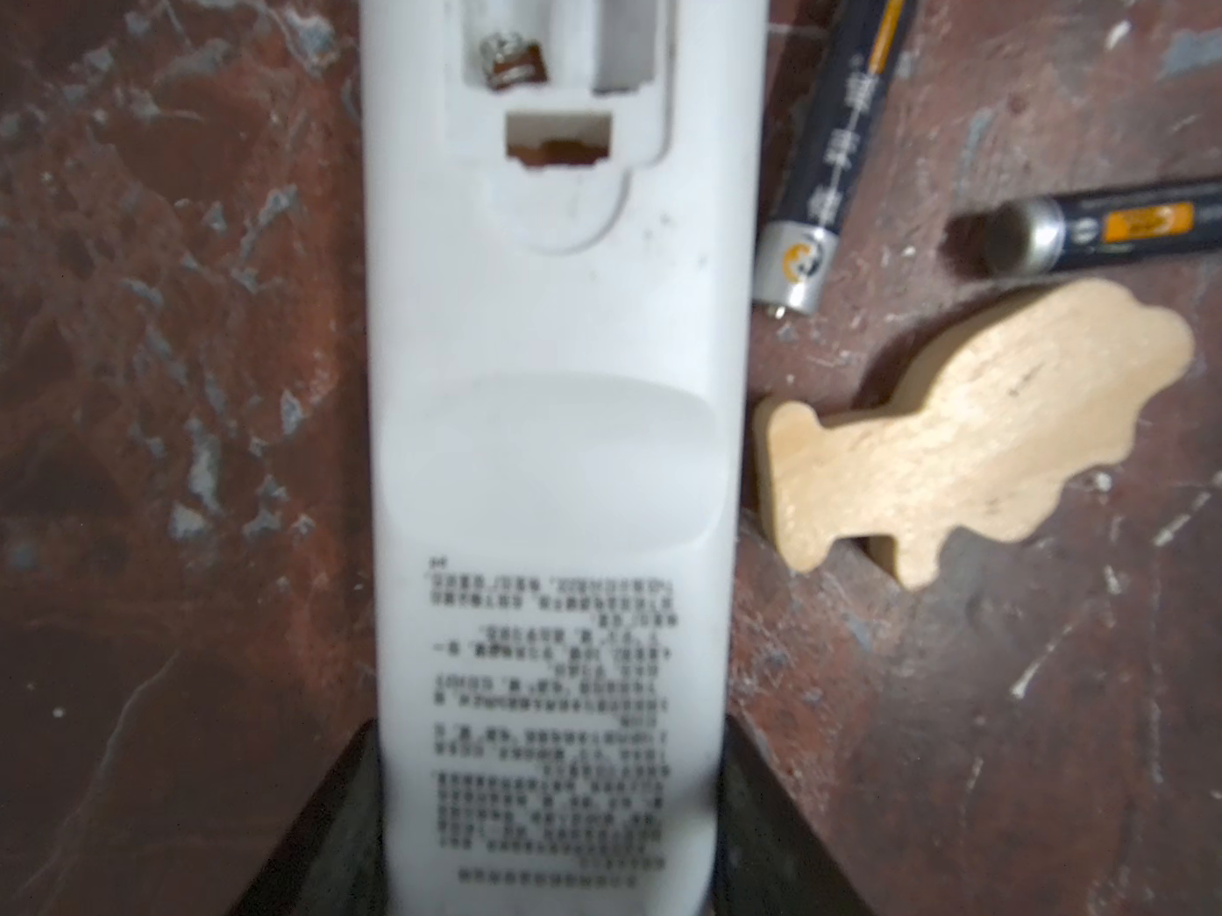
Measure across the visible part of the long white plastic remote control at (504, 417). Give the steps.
Actual size ≈ 4.6 cm
Opposite edges: (372, 417), (742, 417)
Apparent size = 742 - 372 = 370 px
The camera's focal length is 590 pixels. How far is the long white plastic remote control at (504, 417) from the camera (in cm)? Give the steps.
Distance = focal length · actual size / apparent size = 590 · 4.6 / 370 = 7.3 cm
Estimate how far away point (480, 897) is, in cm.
8.1
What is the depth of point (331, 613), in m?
0.098
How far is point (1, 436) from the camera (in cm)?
9.8
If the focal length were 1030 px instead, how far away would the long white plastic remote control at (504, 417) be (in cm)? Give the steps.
Distance = focal length · actual size / apparent size = 1030 · 4.6 / 370 = 12.8 cm
